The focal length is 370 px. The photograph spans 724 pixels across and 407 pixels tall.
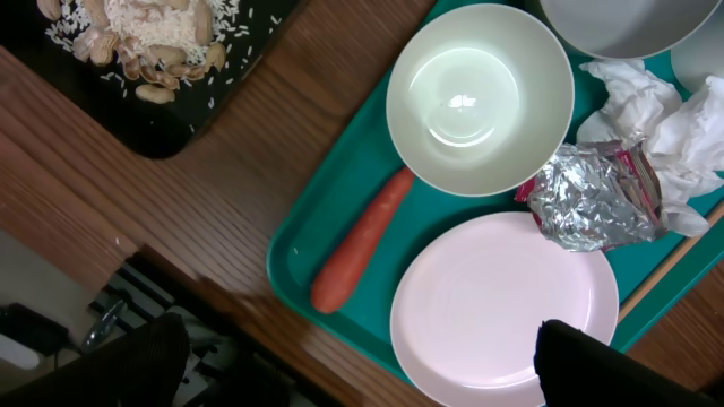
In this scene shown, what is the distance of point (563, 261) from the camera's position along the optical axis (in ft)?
0.995

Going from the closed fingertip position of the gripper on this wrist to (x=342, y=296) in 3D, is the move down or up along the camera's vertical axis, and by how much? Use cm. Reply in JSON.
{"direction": "down", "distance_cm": 3.8}

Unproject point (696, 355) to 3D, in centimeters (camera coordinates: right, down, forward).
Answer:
(30.6, 13.9, 33.5)

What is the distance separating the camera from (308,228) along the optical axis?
0.300m

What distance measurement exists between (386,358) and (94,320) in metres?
0.244

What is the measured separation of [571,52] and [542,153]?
0.084 m

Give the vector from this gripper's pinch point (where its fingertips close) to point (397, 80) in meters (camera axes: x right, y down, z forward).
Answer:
(0.024, -0.115, 0.148)

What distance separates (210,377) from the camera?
301mm

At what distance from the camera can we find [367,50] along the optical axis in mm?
271

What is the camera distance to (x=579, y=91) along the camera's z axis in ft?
0.900

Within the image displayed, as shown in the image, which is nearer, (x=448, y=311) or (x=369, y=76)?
(x=369, y=76)

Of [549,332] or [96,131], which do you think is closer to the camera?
[549,332]

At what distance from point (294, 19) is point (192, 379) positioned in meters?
0.299

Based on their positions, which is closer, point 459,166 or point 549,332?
point 549,332

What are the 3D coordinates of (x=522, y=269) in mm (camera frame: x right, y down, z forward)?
(133, 55, 307)

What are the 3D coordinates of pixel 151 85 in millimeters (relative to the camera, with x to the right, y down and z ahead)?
(-156, -87, 268)

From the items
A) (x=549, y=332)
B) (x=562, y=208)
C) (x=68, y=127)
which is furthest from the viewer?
(x=68, y=127)

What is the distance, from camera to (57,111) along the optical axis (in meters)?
0.281

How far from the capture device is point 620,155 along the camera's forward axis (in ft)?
0.712

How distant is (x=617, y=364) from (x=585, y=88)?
264 millimetres

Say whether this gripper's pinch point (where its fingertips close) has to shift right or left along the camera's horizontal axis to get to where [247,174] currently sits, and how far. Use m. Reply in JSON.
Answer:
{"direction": "left", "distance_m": 0.091}

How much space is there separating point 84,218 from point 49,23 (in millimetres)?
147

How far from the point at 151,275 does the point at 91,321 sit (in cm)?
6.5

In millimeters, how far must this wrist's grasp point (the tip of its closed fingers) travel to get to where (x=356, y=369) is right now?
269

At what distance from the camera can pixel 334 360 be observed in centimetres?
33.4

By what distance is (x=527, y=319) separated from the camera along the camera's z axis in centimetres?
31.9

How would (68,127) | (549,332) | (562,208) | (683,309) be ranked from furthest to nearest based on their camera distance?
1. (683,309)
2. (68,127)
3. (562,208)
4. (549,332)
